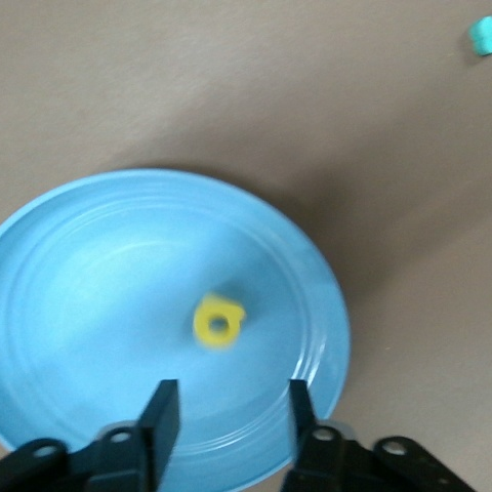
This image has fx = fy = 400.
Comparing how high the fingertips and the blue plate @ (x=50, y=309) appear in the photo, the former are lower.
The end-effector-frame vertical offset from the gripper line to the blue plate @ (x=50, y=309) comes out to 2.7 centimeters up.
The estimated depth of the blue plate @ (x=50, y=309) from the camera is 21.1 centimeters.
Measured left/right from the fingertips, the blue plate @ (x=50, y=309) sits 10.0 centimeters to the left.
